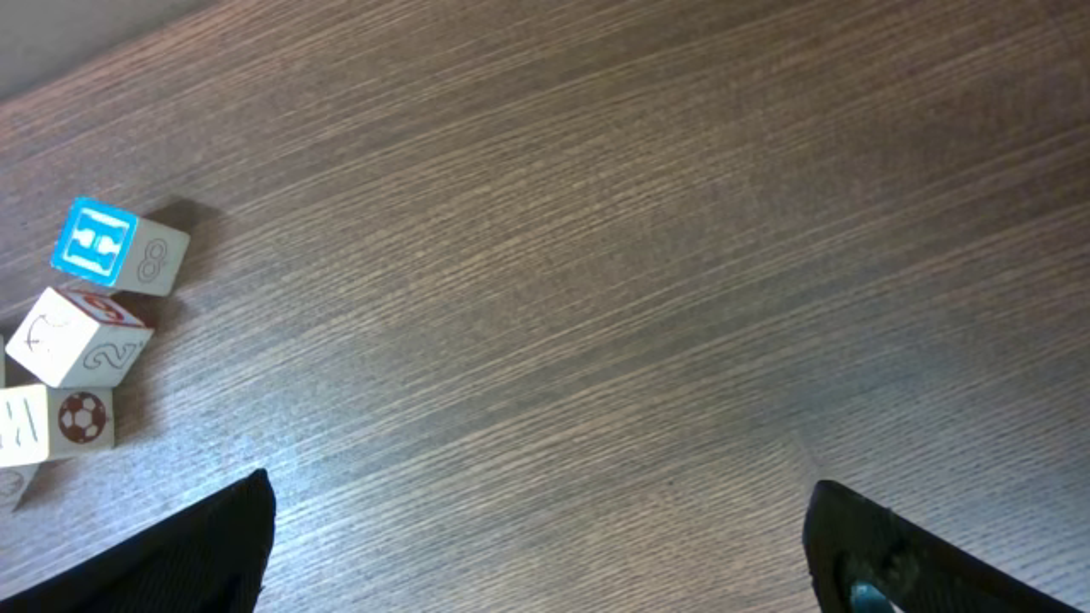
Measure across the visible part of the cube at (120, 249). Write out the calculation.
True size ~ 2.9 cm
Endpoints: (107, 285), (133, 215)
Size in the image = sqrt((133 - 107)**2 + (285 - 215)**2) = 75 px
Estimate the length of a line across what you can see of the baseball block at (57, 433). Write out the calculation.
True size ~ 2.7 cm
Endpoints: (57, 389), (57, 458)
Size in the image = 458 - 389 = 69 px
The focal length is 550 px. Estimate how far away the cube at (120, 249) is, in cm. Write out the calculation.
Depth = focal length * true size / size in the image = 550 * 2.9 / 75 = 21.3 cm
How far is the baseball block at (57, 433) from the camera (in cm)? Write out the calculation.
Depth = focal length * true size / size in the image = 550 * 2.7 / 69 = 21.5 cm
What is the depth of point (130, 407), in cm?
23.9
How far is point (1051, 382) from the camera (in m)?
0.210
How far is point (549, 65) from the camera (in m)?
0.242
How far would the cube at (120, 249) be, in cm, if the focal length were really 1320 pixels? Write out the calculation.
Depth = focal length * true size / size in the image = 1320 * 2.9 / 75 = 51.0 cm
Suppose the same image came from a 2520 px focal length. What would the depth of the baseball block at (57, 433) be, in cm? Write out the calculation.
Depth = focal length * true size / size in the image = 2520 * 2.7 / 69 = 98.6 cm
